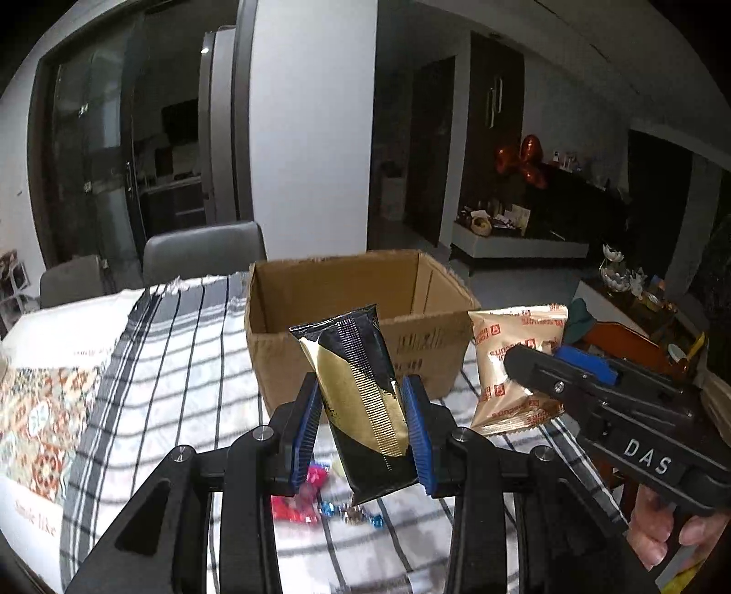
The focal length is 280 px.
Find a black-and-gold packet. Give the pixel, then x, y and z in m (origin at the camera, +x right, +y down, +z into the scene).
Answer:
[361, 402], at (-0.001, 0.037, 0.109)

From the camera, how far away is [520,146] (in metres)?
2.069

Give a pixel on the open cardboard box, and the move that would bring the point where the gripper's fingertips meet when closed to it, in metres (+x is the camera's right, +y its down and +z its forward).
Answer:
[429,297], offset (0.093, -0.054, 0.250)

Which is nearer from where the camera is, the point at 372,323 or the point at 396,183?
the point at 372,323

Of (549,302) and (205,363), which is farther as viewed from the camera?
(549,302)

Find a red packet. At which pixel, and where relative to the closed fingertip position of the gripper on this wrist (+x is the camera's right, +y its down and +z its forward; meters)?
(297, 507), offset (-0.060, 0.147, 0.078)

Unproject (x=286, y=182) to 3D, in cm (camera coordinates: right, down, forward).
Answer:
(-36.7, -62.4, 122.5)

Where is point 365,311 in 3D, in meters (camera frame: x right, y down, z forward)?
(0.001, 0.000, 0.126)

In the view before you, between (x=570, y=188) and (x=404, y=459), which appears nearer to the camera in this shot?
(x=404, y=459)

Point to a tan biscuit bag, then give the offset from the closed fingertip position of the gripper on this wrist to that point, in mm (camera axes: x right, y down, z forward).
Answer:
(493, 369), offset (73, -2, 11)

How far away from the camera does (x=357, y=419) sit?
107mm

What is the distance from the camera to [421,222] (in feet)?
10.187

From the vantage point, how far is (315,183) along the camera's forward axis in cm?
126.8

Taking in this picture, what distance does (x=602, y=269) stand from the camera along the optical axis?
56.35 inches

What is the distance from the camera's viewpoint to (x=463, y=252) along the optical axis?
2394 millimetres

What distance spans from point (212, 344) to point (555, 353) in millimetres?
471

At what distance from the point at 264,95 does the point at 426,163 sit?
2.242 meters

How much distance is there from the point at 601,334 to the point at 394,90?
3.583m

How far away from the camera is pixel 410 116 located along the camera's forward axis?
9.372 ft

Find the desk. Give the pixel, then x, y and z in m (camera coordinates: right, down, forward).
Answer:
[182, 365], at (-0.287, 0.087, 0.378)

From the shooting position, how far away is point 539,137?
204.9 centimetres

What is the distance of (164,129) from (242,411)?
3.686 metres
